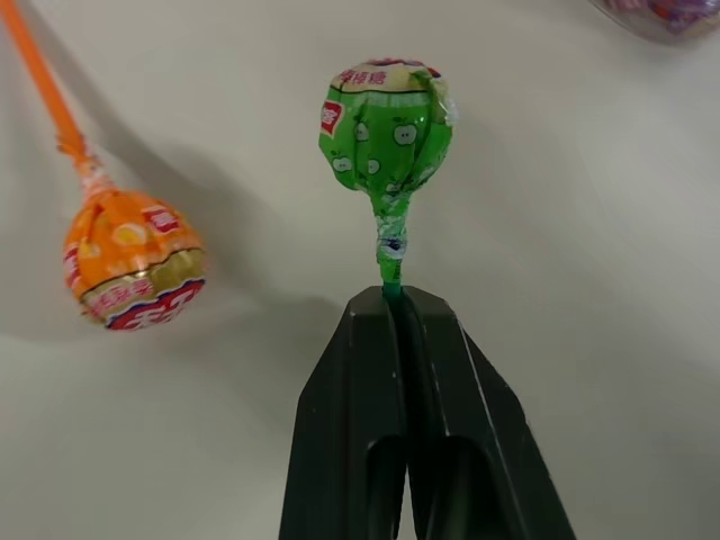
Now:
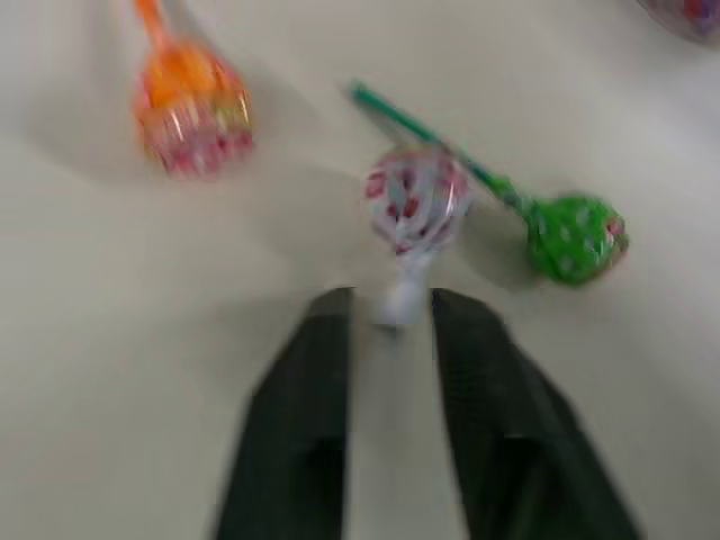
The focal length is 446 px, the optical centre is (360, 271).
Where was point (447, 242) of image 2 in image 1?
moved
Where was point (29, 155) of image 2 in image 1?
out of view
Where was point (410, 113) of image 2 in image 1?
hidden
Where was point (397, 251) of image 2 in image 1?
moved
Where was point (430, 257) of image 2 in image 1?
moved
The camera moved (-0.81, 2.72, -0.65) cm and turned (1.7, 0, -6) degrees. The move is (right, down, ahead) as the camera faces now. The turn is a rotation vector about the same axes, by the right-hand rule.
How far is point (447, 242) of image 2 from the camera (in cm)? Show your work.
Match in image 1: it moved, so can't triangulate
Depth ~ 9.8 cm
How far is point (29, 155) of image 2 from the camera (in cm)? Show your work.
Match in image 1: out of view, so can't triangulate
Depth ~ 9.5 cm
